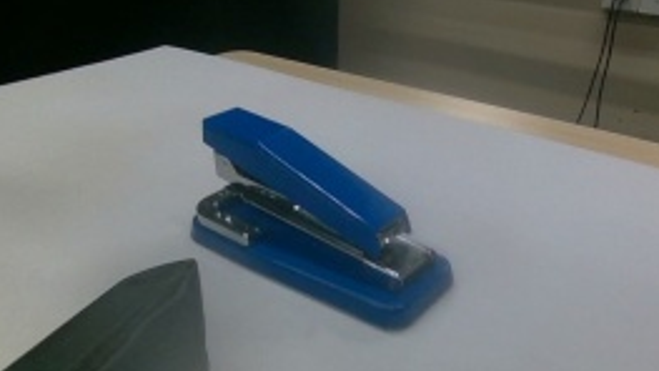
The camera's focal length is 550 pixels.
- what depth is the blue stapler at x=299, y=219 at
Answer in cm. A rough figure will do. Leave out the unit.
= 25
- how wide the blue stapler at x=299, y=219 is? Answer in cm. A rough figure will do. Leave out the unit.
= 6
